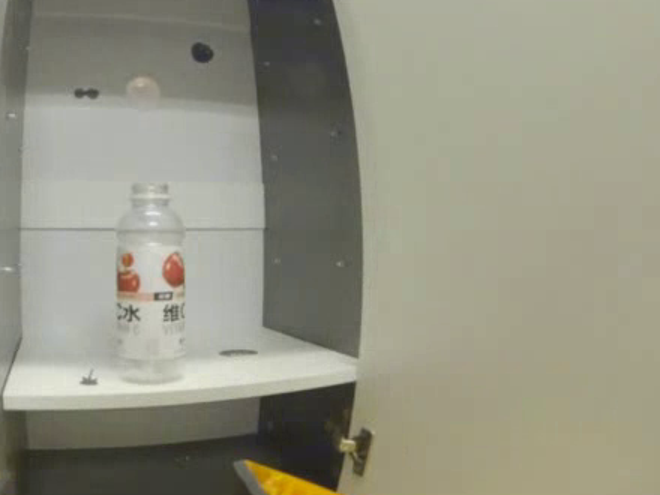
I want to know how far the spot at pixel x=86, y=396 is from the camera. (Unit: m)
Approximately 0.36 m.

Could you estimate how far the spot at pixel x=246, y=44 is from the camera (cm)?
Approximately 74 cm.

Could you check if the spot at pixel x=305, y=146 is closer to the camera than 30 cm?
No.

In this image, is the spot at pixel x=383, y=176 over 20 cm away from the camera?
Yes.

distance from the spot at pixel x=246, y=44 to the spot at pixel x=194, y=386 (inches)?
Approximately 25 in.

